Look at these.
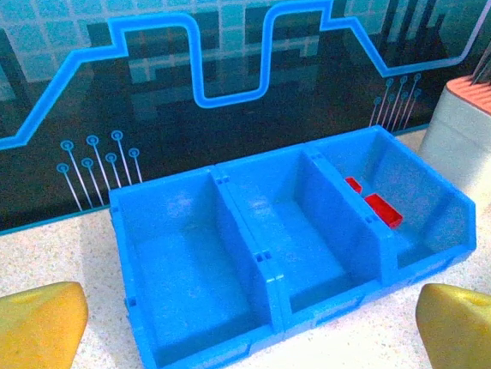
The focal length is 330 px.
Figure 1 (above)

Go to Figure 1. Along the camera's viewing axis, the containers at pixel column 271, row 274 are 14 inches out.
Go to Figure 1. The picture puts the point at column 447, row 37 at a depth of 26 inches.
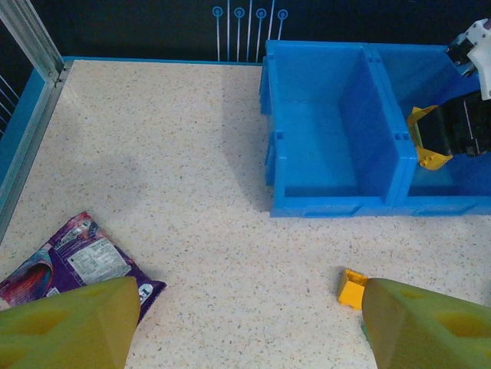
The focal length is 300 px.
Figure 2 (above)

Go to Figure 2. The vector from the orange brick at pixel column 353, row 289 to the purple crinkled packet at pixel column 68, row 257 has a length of 13 inches.
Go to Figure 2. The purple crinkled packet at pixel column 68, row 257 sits 13 inches from the camera.
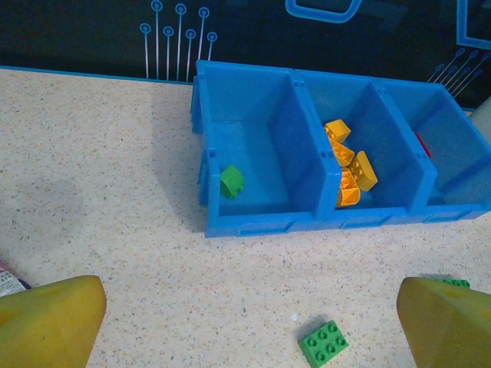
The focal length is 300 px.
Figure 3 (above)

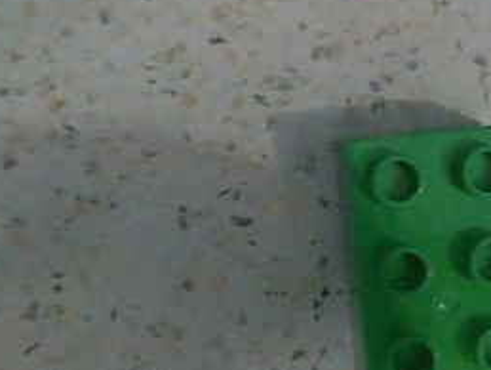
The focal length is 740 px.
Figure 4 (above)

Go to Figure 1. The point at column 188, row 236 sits 21 inches from the camera.
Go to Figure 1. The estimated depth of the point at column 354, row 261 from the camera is 18 inches.
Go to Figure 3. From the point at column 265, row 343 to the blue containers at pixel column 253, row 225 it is 5 inches.
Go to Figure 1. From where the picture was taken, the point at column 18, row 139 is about 18 inches away.
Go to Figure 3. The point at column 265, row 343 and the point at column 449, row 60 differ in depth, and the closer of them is the point at column 265, row 343.
